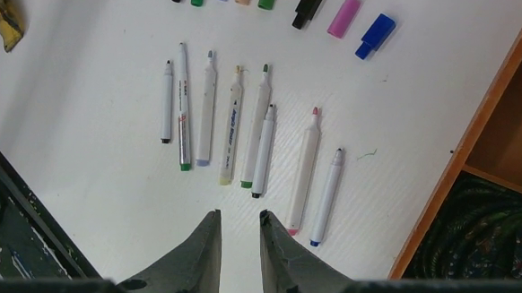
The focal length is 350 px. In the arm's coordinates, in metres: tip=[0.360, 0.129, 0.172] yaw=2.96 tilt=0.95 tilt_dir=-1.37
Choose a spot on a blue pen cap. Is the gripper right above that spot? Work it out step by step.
Blue pen cap: pixel (381, 29)
Going straight down, the gripper lands at: (330, 190)
Error right in the picture ≈ 0.040 m
Error up in the picture ≈ 0.122 m
Picture right, in the arm's axes = (cos(yaw), sin(yaw)) = (cos(2.96), sin(2.96)) = (-0.984, 0.181)
Picture up, in the arm's axes = (-sin(yaw), cos(yaw)) = (-0.181, -0.984)
Move = error right × picture right + error up × picture up = 0.040 × (-0.984, 0.181) + 0.122 × (-0.181, -0.984) = (-0.061, -0.113) m
New position = tip + move = (0.360, 0.129) + (-0.061, -0.113) = (0.299, 0.016) m
Length of the move = √((-0.061)² + (-0.113)²) = 0.128 m
Lined up (within 0.02 m)? 0.128 ≥ 0.02, so no
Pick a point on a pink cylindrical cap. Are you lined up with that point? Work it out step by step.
Pink cylindrical cap: pixel (347, 12)
Going straight down, the gripper lands at: (330, 190)
Error right in the picture ≈ 0.014 m
Error up in the picture ≈ 0.141 m
Picture right, in the arm's axes = (cos(yaw), sin(yaw)) = (cos(2.96), sin(2.96)) = (-0.984, 0.181)
Picture up, in the arm's axes = (-sin(yaw), cos(yaw)) = (-0.181, -0.984)
Move = error right × picture right + error up × picture up = 0.014 × (-0.984, 0.181) + 0.141 × (-0.181, -0.984) = (-0.039, -0.136) m
New position = tip + move = (0.360, 0.129) + (-0.039, -0.136) = (0.321, -0.007) m
Length of the move = √((-0.039)² + (-0.136)²) = 0.141 m
Lined up (within 0.02 m)? 0.141 ≥ 0.02, so no
